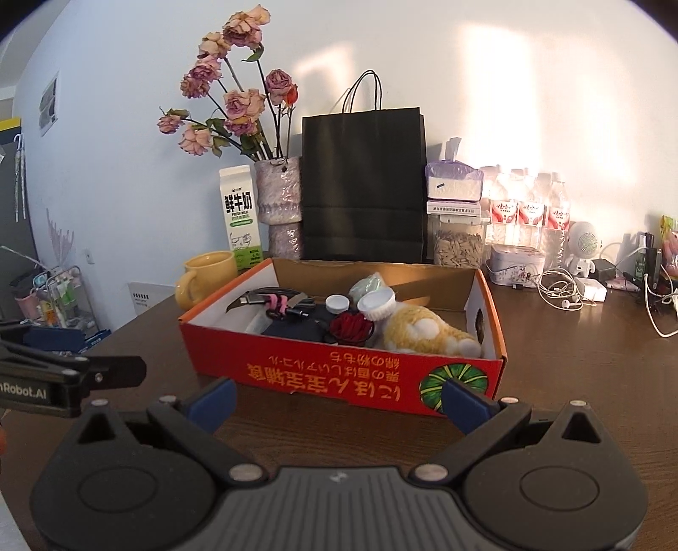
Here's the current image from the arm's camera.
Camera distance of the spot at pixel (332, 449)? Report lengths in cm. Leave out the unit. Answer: 24.6
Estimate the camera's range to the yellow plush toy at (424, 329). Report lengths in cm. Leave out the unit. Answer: 27.8
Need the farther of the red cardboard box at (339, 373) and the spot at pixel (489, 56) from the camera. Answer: spot at pixel (489, 56)
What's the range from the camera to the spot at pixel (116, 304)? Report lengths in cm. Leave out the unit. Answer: 131.7
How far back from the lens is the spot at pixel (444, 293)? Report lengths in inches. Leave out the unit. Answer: 17.7
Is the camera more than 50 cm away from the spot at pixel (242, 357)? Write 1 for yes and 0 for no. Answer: 0
